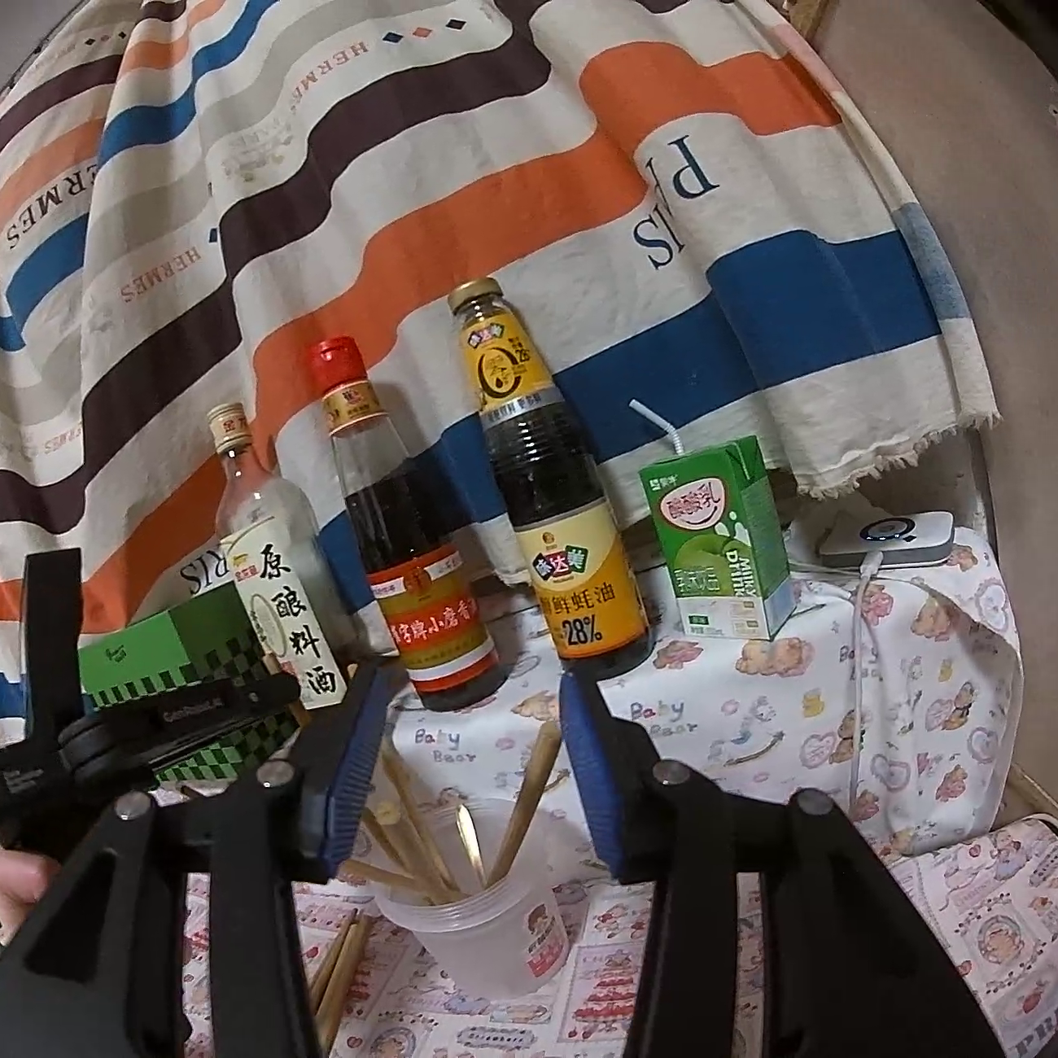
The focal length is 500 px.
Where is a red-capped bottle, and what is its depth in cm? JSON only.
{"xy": [411, 560], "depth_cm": 30.2}
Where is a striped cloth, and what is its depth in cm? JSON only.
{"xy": [800, 313], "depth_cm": 16.7}
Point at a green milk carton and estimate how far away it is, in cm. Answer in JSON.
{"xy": [710, 501], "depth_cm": 24.3}
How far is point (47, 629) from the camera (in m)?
0.14
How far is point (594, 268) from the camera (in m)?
0.27
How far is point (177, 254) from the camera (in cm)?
35.0
